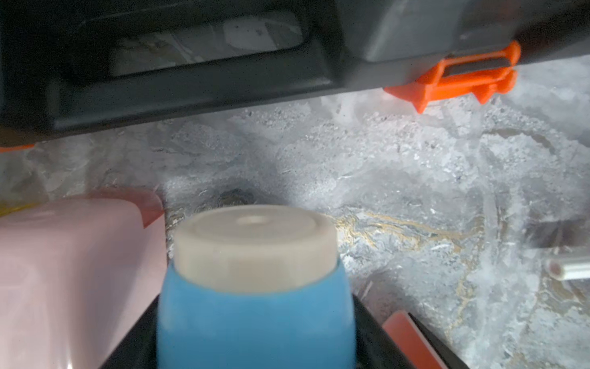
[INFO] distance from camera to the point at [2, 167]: 14.1 cm
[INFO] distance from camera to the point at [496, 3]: 8.2 cm
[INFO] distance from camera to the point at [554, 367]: 18.7 cm
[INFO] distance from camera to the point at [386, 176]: 16.1 cm
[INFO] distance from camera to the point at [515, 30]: 9.9 cm
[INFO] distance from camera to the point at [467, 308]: 17.7 cm
